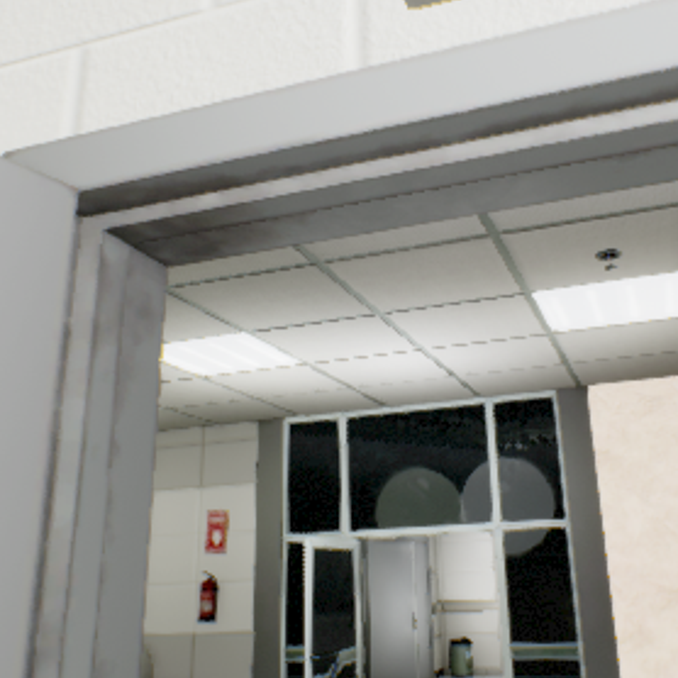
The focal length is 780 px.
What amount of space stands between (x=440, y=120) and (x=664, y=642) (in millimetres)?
7116

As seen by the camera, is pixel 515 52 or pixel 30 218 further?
pixel 30 218

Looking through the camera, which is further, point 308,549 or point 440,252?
point 308,549

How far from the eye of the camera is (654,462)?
7.09 metres

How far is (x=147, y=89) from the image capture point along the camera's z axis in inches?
39.8

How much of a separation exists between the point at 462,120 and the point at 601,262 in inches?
151

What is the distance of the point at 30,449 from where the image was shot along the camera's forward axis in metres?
0.83

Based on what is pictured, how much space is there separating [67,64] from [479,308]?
430 cm

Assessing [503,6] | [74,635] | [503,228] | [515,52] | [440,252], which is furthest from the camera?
[440,252]

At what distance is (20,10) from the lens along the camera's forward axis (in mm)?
1147

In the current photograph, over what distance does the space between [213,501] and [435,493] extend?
2532 mm

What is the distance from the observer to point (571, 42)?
75 centimetres

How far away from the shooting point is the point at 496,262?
14.3ft

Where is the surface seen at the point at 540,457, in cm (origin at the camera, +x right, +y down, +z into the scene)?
(201, 114, 759)

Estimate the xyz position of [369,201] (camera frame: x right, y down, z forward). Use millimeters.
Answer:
(41, -169, 935)

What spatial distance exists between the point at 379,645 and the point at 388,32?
10.4m

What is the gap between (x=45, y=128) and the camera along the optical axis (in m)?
1.06

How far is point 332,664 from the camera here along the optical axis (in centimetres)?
741

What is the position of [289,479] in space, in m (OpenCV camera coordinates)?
(-0.49, 1.49, 8.60)

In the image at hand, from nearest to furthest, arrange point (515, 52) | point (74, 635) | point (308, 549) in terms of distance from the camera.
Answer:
point (515, 52) → point (74, 635) → point (308, 549)

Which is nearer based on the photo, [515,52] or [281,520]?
[515,52]

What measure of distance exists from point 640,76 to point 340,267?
3723 mm

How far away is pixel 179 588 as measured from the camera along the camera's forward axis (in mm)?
8749
